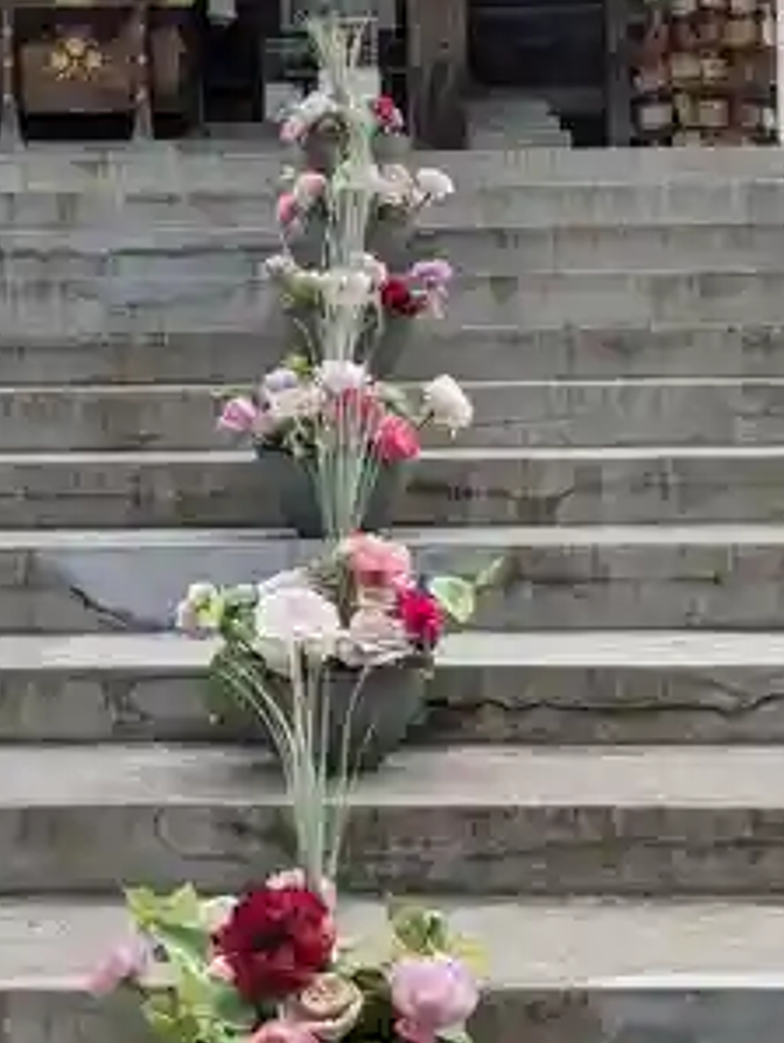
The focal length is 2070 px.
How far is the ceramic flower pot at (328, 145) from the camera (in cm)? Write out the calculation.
Edges: (299, 154), (410, 145)
Actual size ≈ 32.7 cm
Size in pixels = sqrt((410 - 299)^2 + (154 - 145)^2) = 111 px
Depth = focal length * actual size / size in pixels = 2070 * 32.7 / 111 = 609.8 cm
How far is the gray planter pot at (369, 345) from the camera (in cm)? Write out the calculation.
Edges: (285, 336), (411, 336)
Actual size ≈ 30.8 cm
Size in pixels = 411 - 285 = 126 px
Depth = focal length * actual size / size in pixels = 2070 * 30.8 / 126 = 506.0 cm
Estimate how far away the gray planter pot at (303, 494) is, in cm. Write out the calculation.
Edges: (257, 460), (408, 478)
Actual size ≈ 32.3 cm
Size in pixels = sqrt((408 - 257)^2 + (478 - 460)^2) = 152 px
Depth = focal length * actual size / size in pixels = 2070 * 32.3 / 152 = 439.9 cm
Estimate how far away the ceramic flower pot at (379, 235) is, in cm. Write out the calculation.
Edges: (291, 239), (415, 243)
Actual size ≈ 34.6 cm
Size in pixels = sqrt((415 - 291)^2 + (243 - 239)^2) = 124 px
Depth = focal length * actual size / size in pixels = 2070 * 34.6 / 124 = 577.6 cm
